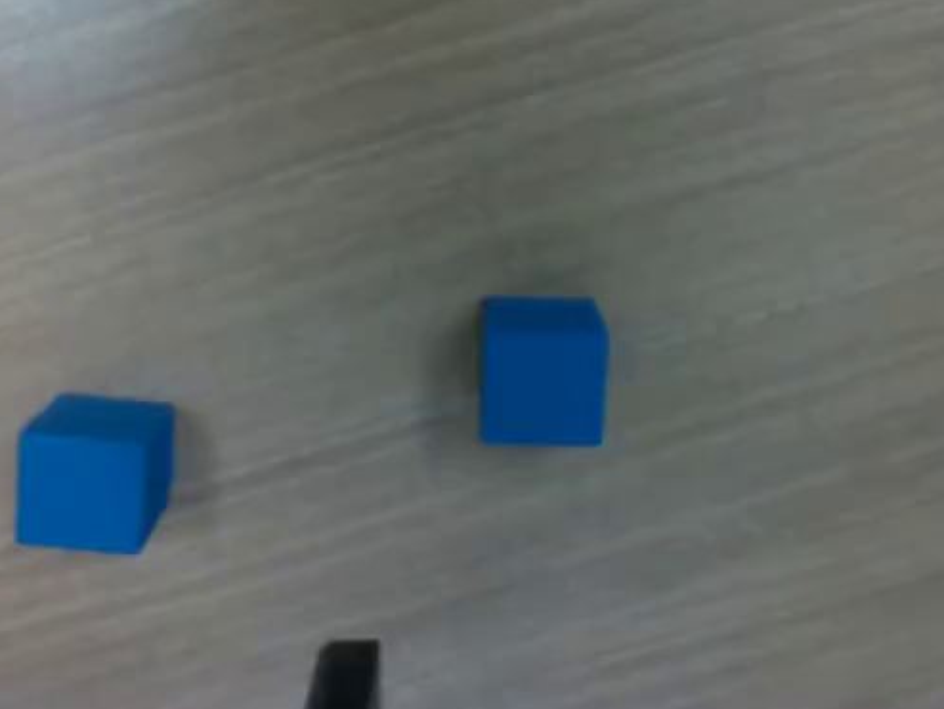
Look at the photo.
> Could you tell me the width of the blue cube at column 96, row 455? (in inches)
1.3 in
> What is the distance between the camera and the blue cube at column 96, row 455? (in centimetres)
24.0 cm
